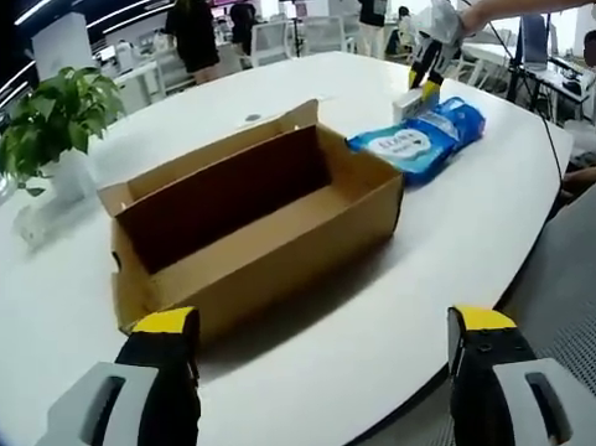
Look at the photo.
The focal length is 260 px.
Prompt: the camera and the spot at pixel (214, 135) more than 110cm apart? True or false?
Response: False.

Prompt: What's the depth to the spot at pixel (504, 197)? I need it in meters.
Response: Roughly 0.303m.

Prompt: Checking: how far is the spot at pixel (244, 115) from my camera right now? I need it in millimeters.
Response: Roughly 609mm.

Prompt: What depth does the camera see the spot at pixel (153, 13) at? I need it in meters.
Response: Roughly 3.927m.

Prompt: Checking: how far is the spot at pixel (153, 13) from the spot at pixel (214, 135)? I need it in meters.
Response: Roughly 6.598m.

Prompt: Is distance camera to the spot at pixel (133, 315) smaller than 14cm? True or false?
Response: False.

